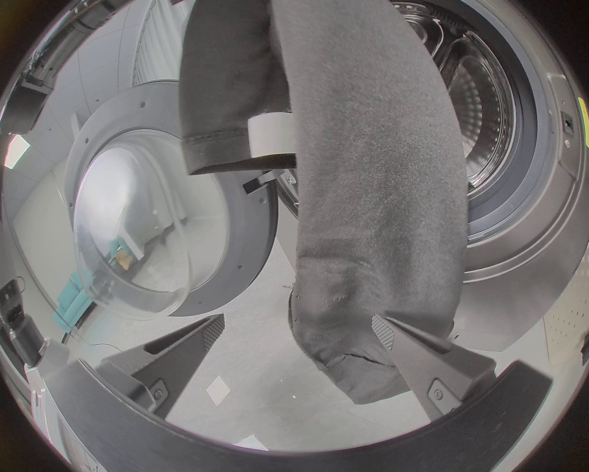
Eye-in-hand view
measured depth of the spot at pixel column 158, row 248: 22.8 centimeters
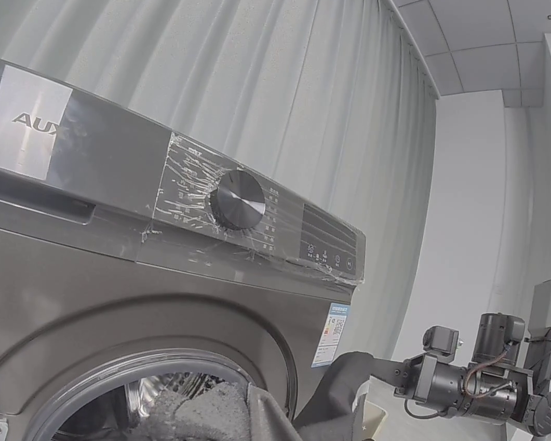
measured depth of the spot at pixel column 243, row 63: 93.5 centimeters
